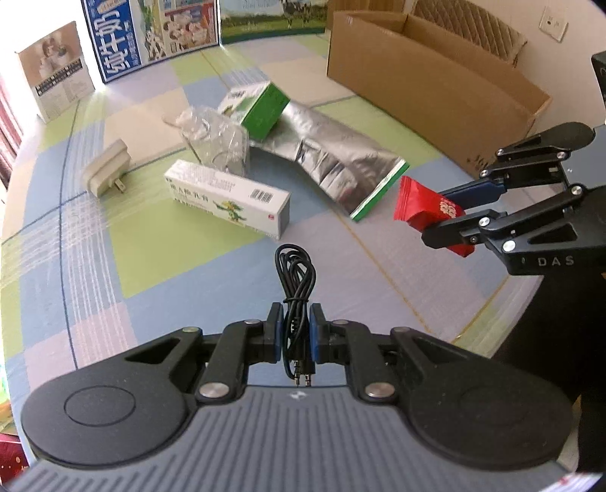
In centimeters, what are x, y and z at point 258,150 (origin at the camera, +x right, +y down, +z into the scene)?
(-4.5, -10.6, 31.5)

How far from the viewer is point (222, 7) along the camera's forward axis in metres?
0.43

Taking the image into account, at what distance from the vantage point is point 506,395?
47 millimetres

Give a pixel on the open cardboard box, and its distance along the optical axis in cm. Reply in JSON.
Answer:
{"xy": [436, 76], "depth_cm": 27.7}

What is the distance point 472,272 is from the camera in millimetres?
245

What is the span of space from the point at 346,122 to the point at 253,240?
0.23 meters

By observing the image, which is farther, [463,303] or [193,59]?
[193,59]

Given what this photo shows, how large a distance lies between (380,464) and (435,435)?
1.3 cm

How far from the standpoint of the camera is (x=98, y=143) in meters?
0.32

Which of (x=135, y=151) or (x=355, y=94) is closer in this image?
(x=135, y=151)

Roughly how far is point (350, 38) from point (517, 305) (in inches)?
16.55

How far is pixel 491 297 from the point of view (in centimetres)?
23.0

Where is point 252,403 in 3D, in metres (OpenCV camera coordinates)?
(-0.010, 0.037, 0.056)

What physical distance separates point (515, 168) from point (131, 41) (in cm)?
64.5

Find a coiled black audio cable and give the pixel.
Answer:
(295,280)

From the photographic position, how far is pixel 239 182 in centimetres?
24.1

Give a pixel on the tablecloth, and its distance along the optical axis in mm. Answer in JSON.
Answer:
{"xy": [152, 273], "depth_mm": 229}

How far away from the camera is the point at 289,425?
0.161ft

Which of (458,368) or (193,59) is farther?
(193,59)

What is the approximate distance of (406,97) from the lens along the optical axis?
338mm
